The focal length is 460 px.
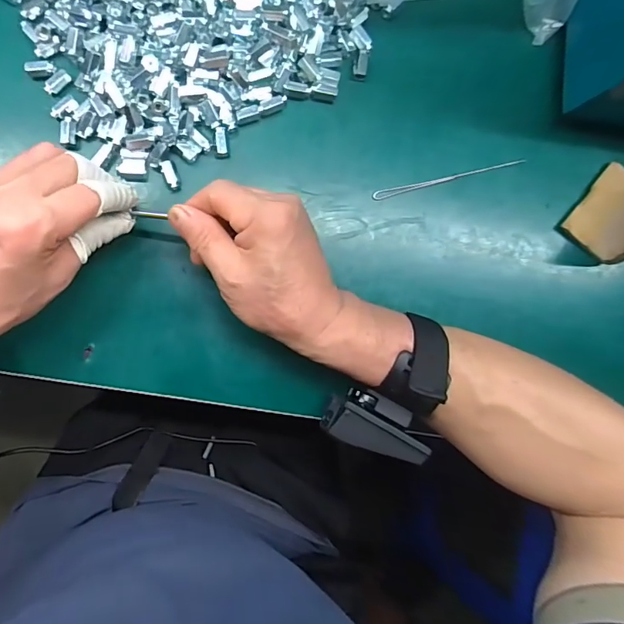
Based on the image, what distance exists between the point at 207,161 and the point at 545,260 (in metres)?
0.28

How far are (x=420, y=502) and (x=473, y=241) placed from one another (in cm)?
65.6

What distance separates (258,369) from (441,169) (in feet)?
0.70

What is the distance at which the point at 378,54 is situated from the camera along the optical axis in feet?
1.19

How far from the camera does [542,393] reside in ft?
1.02

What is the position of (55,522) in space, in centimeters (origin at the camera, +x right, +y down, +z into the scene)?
(-23.3, 18.6, 41.8)

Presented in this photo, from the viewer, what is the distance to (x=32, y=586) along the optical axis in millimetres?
342

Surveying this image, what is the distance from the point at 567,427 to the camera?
304mm

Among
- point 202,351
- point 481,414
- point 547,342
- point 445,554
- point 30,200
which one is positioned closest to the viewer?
point 30,200

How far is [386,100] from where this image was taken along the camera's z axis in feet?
1.20

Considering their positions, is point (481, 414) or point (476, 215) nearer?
point (481, 414)

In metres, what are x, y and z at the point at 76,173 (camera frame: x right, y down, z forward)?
(-0.141, -0.084, 0.249)

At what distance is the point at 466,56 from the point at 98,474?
0.50m

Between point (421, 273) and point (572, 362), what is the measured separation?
15.1cm

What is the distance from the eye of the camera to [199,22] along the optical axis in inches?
12.20

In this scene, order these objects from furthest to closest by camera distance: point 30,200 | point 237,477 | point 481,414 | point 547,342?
point 237,477 → point 547,342 → point 481,414 → point 30,200

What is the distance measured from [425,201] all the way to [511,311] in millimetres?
107

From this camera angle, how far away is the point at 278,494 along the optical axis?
1.562ft

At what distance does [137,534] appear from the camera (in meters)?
0.38

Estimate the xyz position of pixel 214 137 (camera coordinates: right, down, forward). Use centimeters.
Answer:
(-7.6, -13.6, 33.1)

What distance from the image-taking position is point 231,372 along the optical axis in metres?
0.35

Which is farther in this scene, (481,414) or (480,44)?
(480,44)

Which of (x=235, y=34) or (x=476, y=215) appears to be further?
(x=476, y=215)
